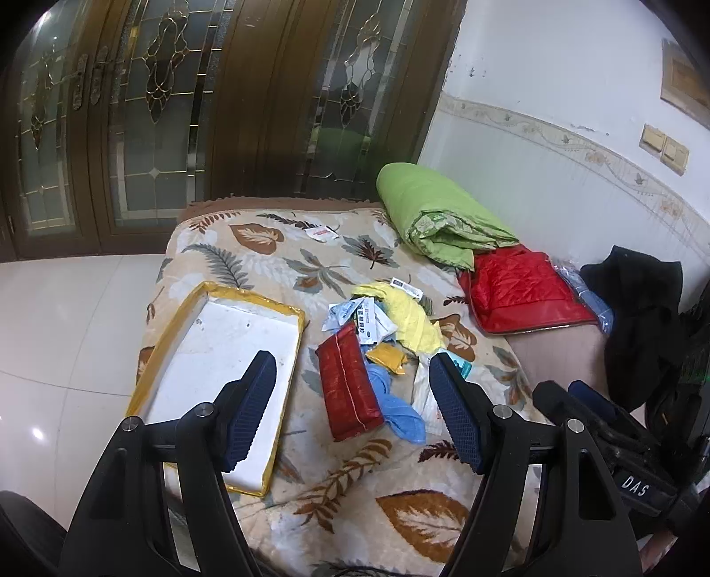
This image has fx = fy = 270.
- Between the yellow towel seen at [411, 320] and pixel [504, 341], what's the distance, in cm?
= 25.5
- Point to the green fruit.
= No green fruit in this image
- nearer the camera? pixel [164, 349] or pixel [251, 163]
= pixel [164, 349]
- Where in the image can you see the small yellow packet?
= [387, 357]
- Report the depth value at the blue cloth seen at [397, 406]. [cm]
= 36.1
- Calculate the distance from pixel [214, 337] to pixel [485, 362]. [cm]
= 51.9
